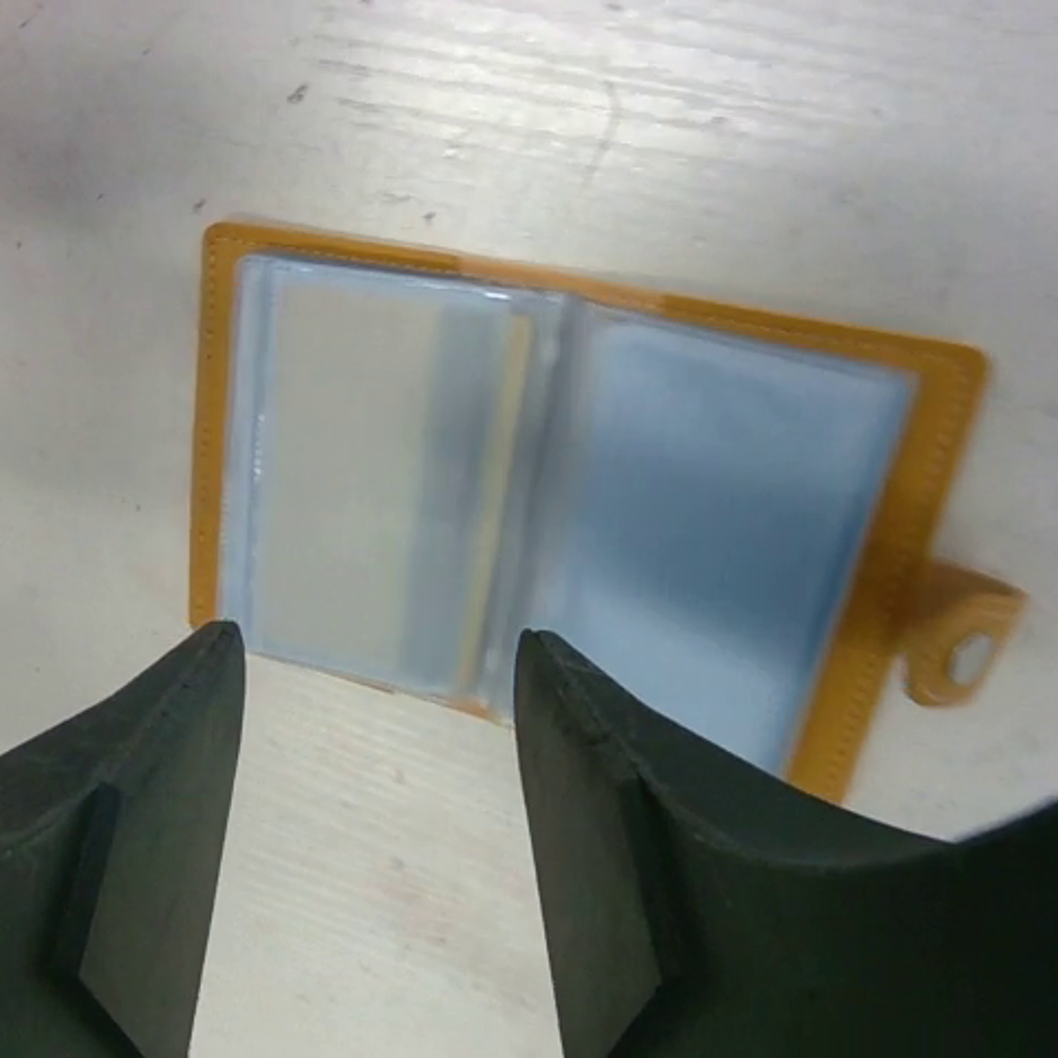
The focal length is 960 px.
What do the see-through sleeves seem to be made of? They seem to be made of clear, flexible plastic.
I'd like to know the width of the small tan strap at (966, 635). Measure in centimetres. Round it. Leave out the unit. 2
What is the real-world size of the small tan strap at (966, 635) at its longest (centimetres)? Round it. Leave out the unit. 3
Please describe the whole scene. An open tan holder with clear sleeves lies on a pale, scuffed surface with a faint wood-like grain. A strap with a metal snap sticks out from its right side. Two dark gripper fingers reach in from the bottom of the view and overlap its lower edge.
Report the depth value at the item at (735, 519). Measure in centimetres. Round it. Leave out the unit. 19
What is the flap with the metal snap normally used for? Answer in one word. Fastening
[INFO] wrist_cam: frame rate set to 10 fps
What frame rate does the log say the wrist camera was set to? The log says it was set to 10 fps.
